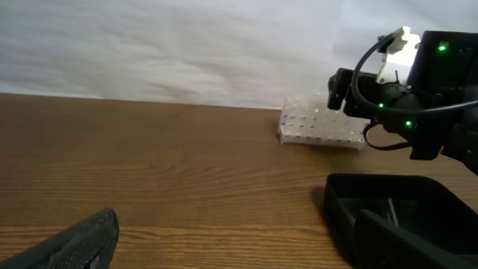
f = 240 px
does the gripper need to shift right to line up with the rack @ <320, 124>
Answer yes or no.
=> Yes.
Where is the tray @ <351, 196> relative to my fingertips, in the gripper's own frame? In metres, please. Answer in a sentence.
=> Measured from the fingertips in the end effector's frame, the tray @ <351, 196> lies 0.165 m right, 0.174 m down and 0.228 m forward.
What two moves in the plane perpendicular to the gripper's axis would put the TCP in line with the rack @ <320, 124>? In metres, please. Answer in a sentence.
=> The sideways and vertical offset from the gripper's axis to the rack @ <320, 124> is 0.150 m right and 0.124 m down.
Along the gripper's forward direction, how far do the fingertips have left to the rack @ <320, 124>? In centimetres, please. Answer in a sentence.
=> For the fingertips to be even with the rack @ <320, 124>, the arm must advance 38.4 cm.
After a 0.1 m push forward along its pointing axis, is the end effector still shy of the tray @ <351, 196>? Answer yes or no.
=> Yes.
